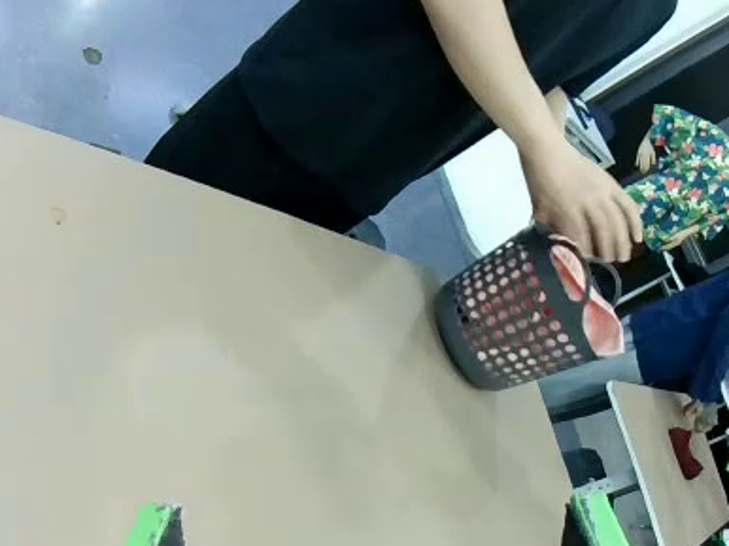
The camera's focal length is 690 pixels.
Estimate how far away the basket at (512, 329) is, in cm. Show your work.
True span ≈ 19.9 cm
Edges: (500, 247), (560, 369)
Apparent span = sqrt((560 - 500)^2 + (369 - 247)^2) = 136 px
Distance = focal length * true span / apparent span = 690 * 19.9 / 136 = 101.0 cm
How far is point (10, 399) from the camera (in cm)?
47.8
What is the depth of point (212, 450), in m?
0.619
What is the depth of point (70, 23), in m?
1.967
